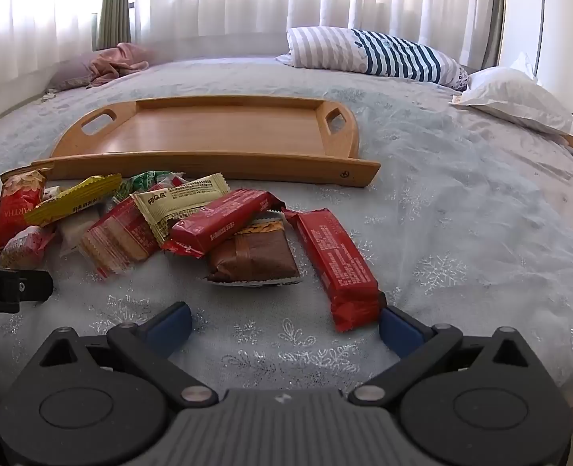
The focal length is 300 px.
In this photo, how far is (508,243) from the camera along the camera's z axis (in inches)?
7.82

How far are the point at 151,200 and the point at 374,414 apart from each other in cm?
17.5

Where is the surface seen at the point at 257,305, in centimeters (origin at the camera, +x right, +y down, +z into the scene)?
(-1.5, 3.7, 14.9)

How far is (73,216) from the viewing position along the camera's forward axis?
0.551ft

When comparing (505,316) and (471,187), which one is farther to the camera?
(471,187)

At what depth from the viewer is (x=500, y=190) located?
0.936ft

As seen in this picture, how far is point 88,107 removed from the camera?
1.566 ft

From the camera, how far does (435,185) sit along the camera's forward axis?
268 millimetres

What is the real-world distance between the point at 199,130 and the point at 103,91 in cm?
67.8

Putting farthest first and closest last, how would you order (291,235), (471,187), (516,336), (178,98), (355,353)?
1. (178,98)
2. (471,187)
3. (291,235)
4. (355,353)
5. (516,336)

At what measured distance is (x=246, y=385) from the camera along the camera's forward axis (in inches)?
4.47

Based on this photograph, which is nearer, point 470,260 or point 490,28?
point 470,260

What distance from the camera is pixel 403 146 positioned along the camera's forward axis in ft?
1.110

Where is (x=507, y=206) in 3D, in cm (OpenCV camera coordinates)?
(23.9, -3.0, 25.5)

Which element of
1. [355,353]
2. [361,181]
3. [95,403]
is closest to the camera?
[95,403]

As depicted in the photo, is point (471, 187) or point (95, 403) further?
point (471, 187)

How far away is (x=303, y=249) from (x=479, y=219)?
0.167 m

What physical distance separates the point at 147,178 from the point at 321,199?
0.452ft

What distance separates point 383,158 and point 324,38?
42.29 inches

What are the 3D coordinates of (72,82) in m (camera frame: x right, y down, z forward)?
(-0.949, -0.676, 0.933)

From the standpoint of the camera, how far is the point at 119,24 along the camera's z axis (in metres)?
1.189

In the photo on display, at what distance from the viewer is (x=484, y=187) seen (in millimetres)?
286

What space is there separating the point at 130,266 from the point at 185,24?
1.801 meters
